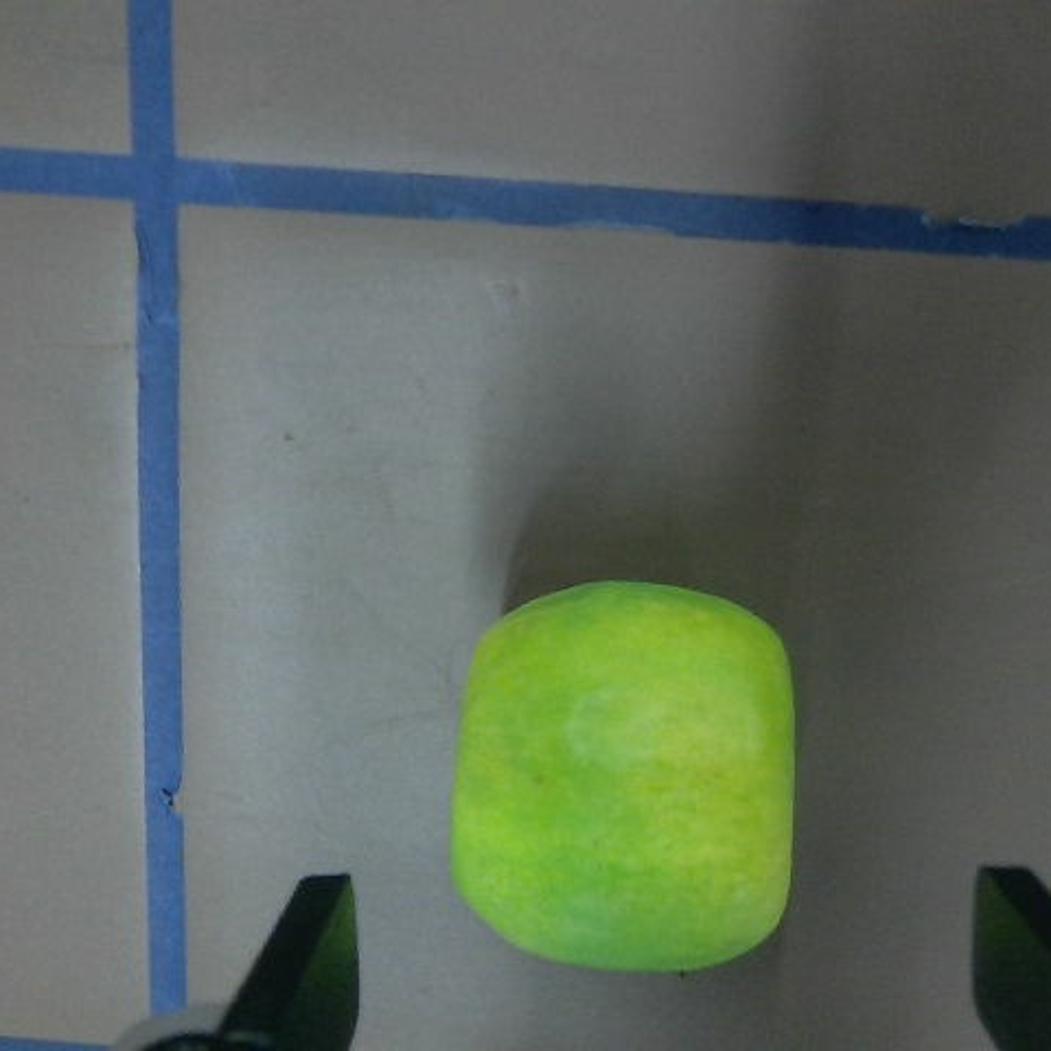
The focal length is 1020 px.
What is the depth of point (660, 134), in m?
0.23
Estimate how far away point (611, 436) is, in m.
0.24
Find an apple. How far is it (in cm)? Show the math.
Position in the image: (625, 787)
Edge pixels: (616, 969), (631, 584)
Size in the image = √((631 - 616)² + (969 - 584)²) = 385 px
Real size ≈ 7.5 cm
Depth = focal length · real size / size in the image = 1020 · 7.5 / 385 = 19.9 cm
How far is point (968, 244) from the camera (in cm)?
23.1
